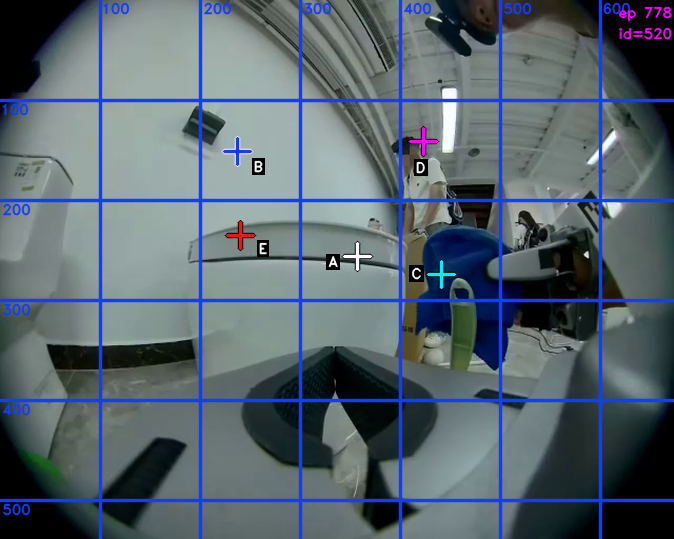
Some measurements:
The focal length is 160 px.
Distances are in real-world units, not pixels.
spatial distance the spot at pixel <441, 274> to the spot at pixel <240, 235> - 0.26 meters.
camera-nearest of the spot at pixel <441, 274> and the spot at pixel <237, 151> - The spot at pixel <441, 274>.
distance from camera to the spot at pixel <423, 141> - 2.08 meters.
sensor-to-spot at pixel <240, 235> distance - 0.20 meters.
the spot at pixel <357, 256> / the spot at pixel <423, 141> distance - 3.29 meters.
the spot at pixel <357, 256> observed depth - 0.18 meters.
